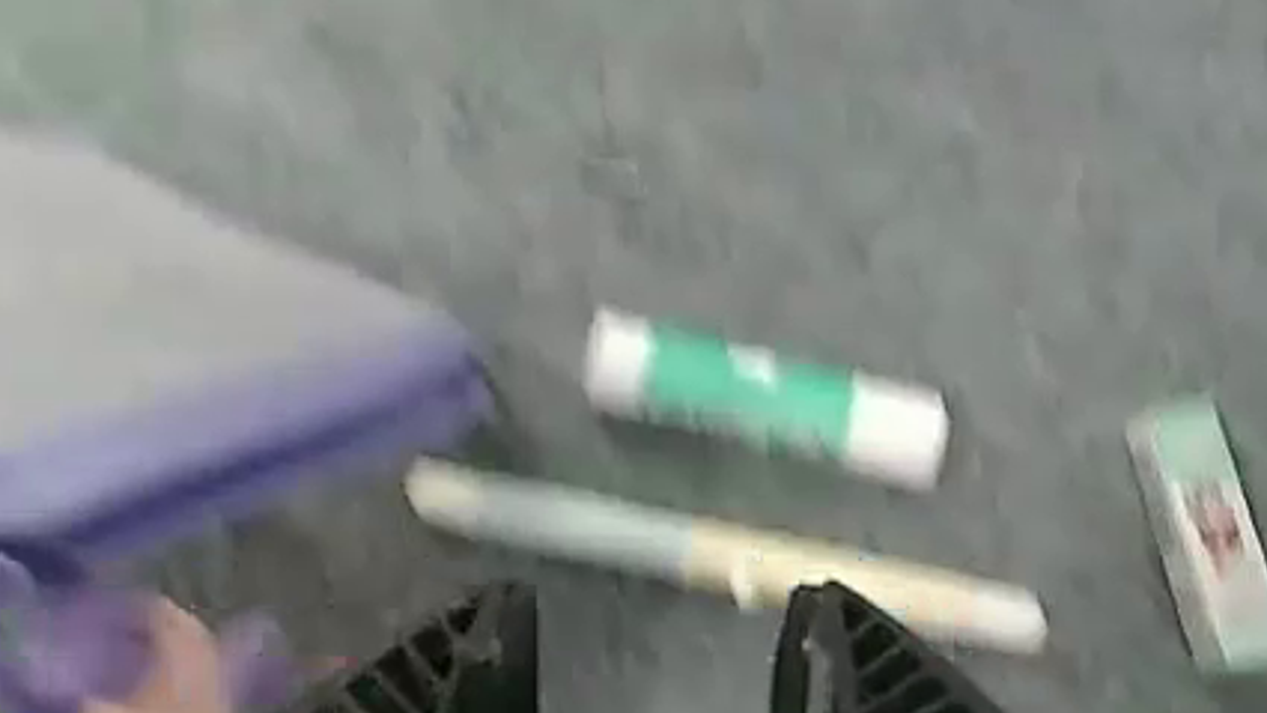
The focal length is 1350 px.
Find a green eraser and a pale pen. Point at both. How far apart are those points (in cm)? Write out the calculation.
Green eraser: at (1208, 532), depth ≈ 30.8 cm
Pale pen: at (725, 553), depth ≈ 30.9 cm
Offset across the image ≈ 10.9 cm
Depth offset = 30.9 - 30.8 = 0.1 cm
Straight-line distance = √(offset across the image² + depth offset²) = √(10.9² + 0.1²) = 10.9 cm
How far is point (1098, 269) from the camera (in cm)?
33.1
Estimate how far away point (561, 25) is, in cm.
35.6
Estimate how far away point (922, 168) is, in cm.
34.1
